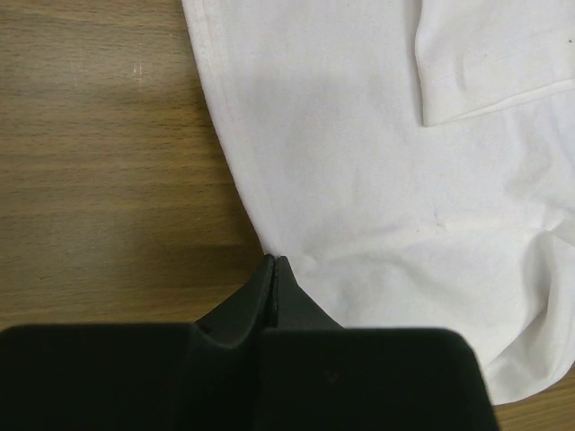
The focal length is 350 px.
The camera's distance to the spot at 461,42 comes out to 155 millimetres.
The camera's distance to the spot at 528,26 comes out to 162 millimetres.
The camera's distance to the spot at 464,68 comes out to 158 millimetres.
